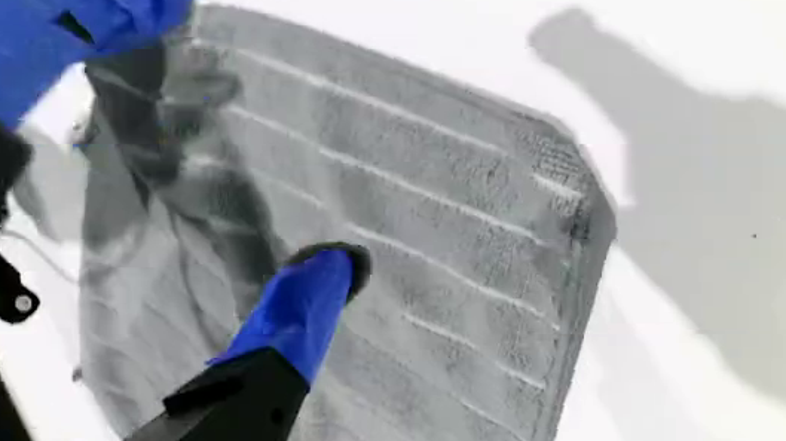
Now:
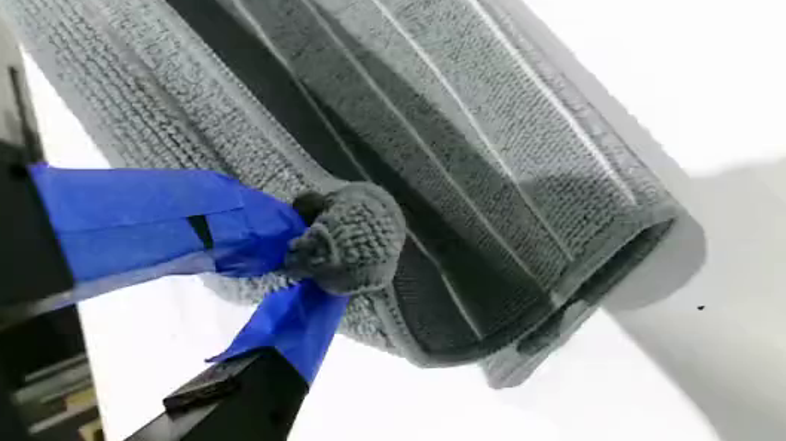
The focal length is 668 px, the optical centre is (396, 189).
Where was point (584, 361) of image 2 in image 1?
out of view
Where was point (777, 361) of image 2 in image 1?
out of view
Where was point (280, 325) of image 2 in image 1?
on the gripper
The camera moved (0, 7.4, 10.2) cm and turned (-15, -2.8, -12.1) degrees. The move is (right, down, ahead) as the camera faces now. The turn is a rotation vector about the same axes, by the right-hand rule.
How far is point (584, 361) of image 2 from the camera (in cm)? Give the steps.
In image 1: out of view, so can't triangulate
Depth by eye ≈ 19.2 cm
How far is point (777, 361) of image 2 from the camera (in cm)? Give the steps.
In image 1: out of view, so can't triangulate
Depth by eye ≈ 15.5 cm
